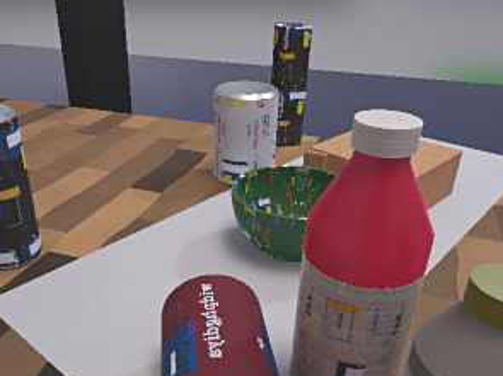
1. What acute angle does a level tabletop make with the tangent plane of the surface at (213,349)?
8 degrees
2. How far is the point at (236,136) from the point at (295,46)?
7.3 inches
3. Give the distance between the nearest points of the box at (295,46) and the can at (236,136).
3.4 inches
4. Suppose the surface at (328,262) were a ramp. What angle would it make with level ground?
90 degrees
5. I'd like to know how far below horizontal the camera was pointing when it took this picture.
24 degrees
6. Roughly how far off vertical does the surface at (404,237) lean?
27 degrees
